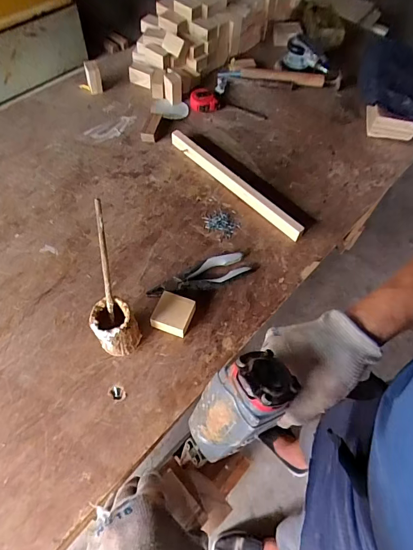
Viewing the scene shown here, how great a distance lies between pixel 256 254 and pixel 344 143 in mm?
369

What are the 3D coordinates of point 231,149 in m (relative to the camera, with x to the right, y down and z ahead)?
(0.057, -0.283, 0.827)

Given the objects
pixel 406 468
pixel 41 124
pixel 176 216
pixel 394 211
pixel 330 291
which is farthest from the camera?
pixel 394 211

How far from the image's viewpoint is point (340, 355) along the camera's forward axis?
350mm

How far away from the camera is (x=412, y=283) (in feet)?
1.213

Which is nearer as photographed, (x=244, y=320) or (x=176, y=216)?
(x=244, y=320)

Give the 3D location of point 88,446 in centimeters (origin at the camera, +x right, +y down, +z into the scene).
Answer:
(-17.1, 25.0, 53.4)

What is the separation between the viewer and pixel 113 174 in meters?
0.790

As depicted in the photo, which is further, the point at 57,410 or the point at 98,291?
the point at 98,291

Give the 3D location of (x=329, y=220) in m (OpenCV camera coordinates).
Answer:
(0.254, -0.113, 0.758)

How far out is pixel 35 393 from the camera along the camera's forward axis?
570 millimetres

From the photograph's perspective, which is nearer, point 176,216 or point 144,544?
point 144,544

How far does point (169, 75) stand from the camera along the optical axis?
843 millimetres

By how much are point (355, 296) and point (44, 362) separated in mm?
1184

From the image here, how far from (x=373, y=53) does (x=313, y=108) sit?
19.4cm

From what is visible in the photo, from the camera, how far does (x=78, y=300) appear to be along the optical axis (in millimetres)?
657

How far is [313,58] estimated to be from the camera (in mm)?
850

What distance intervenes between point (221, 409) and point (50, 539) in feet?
1.146

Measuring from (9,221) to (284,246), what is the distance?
21.37 inches

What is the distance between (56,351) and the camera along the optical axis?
606 millimetres

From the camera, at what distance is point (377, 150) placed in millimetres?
835

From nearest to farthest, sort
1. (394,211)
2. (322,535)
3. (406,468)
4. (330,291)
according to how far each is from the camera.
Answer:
(406,468), (322,535), (330,291), (394,211)

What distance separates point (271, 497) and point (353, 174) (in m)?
0.959
